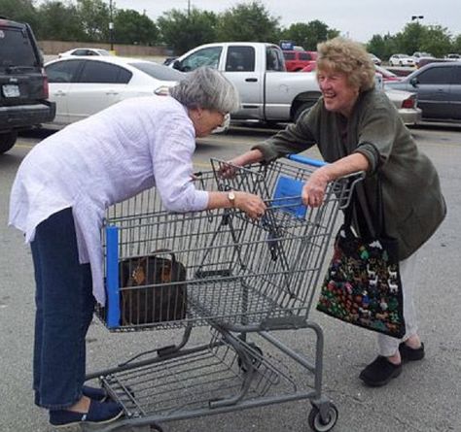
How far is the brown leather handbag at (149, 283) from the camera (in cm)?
284.2
